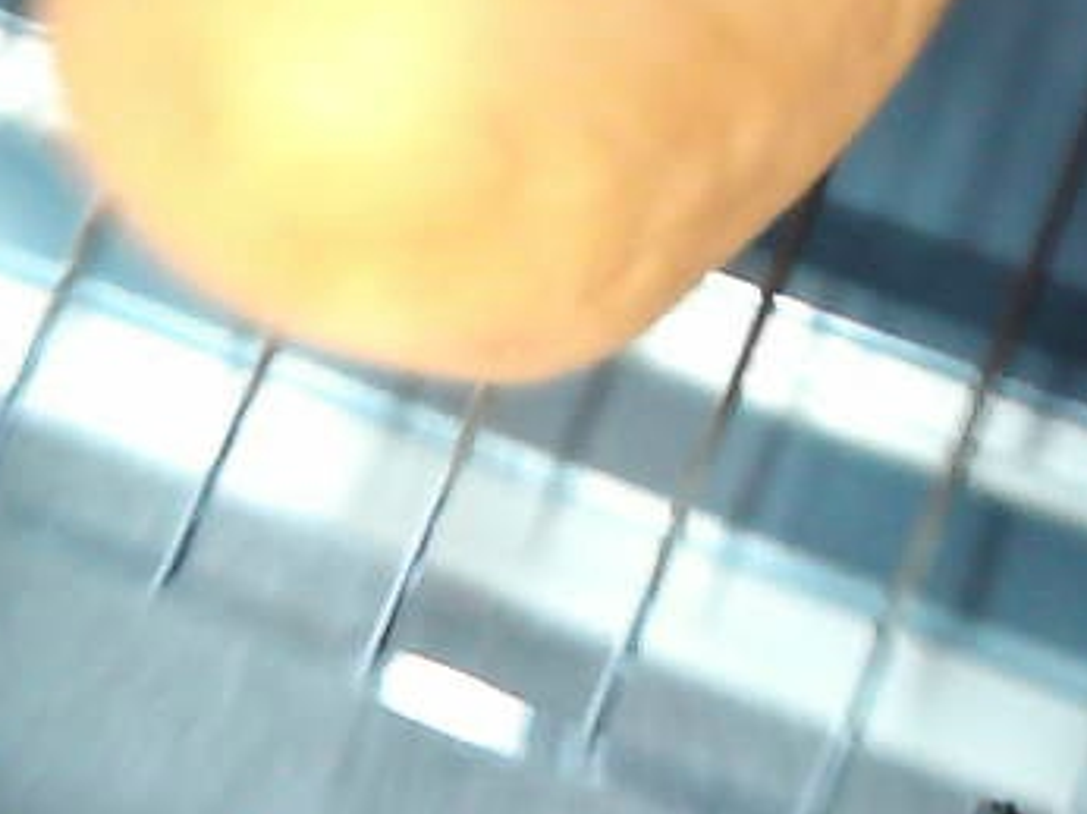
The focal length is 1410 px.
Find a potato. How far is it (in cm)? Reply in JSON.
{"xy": [435, 86], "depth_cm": 11.2}
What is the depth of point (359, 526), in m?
0.225
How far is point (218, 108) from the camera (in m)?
0.119
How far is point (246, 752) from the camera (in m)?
0.223
